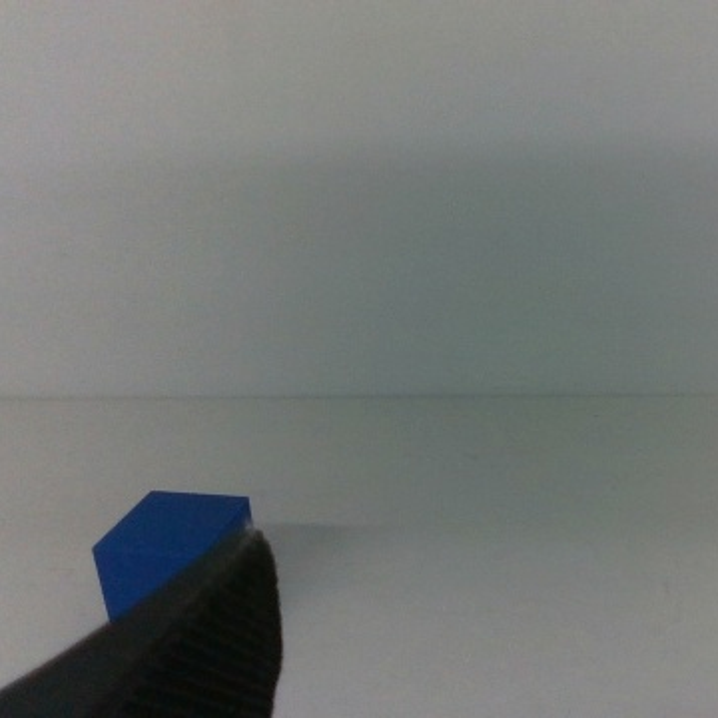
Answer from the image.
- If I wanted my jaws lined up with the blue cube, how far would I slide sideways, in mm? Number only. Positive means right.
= -155
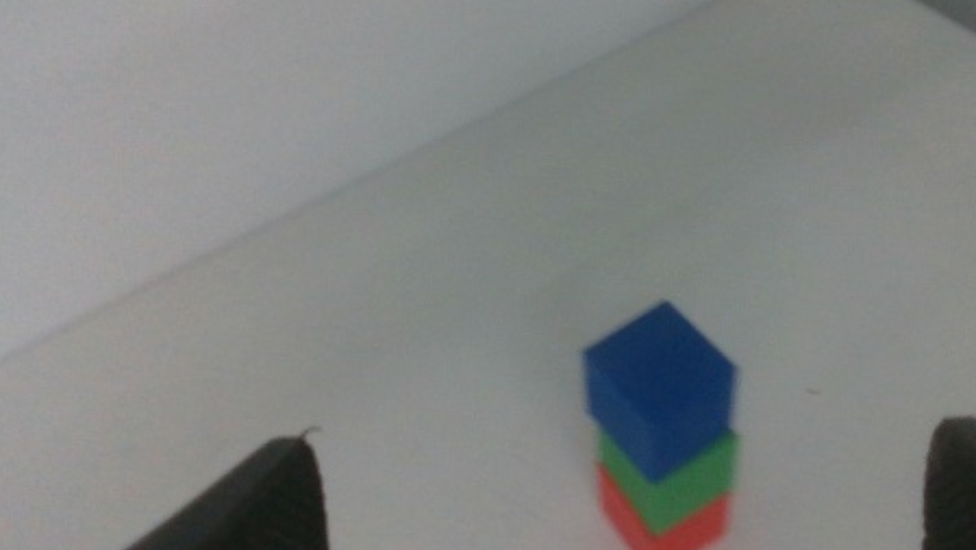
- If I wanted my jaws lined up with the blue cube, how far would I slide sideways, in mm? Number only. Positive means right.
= 25
